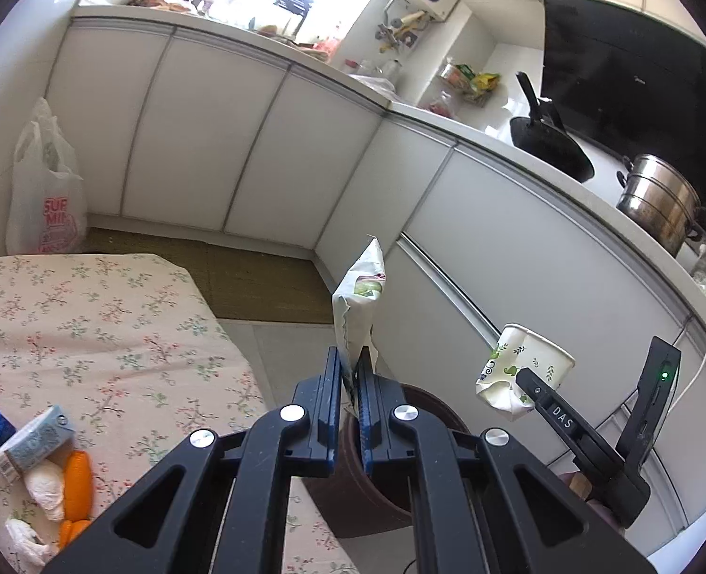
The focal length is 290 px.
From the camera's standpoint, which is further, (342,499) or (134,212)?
(134,212)

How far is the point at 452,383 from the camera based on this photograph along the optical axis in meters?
0.658

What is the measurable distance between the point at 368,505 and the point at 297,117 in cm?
102.3

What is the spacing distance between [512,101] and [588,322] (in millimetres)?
1225

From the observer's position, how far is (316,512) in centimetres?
27.1

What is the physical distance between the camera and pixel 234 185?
901 mm

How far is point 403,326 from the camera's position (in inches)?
31.90

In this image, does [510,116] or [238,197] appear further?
[510,116]

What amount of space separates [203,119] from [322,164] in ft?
1.514

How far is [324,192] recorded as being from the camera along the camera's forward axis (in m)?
1.079

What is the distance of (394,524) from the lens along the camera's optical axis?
318 millimetres

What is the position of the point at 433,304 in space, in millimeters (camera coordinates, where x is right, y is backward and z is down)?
(209, -735, 45)

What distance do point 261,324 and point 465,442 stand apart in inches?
33.51

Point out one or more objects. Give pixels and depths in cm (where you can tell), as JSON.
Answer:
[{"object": "plastic shopping bag", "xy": [45, 195]}, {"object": "steel pot", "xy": [661, 200]}, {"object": "flattened snack wrapper", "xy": [361, 299]}, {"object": "small carton", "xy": [33, 441]}, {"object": "floral cloth", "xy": [118, 332], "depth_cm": 31.5}]

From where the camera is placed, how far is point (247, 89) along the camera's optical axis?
0.699 meters

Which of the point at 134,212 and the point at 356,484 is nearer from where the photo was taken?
the point at 356,484

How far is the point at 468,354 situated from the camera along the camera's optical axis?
0.637m

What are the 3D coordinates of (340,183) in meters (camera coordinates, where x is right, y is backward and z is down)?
(-0.049, -1.082, -0.401)
